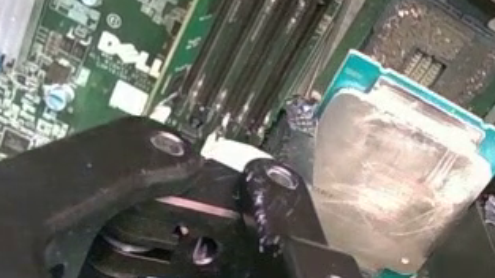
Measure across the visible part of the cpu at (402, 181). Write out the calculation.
Real size ≈ 3.9 cm
Opposite edges: (315, 133), (457, 212)
Apparent size = √((457 - 315)² + (212 - 133)²) = 162 px
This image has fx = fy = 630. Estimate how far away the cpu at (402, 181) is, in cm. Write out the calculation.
Distance from the camera = focal length · real size / apparent size = 630 · 3.9 / 162 = 15.2 cm
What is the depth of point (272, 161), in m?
0.119
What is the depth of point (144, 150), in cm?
10.0
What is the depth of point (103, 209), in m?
0.086
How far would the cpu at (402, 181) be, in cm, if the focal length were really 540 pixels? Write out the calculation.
Distance from the camera = focal length · real size / apparent size = 540 · 3.9 / 162 = 13.0 cm
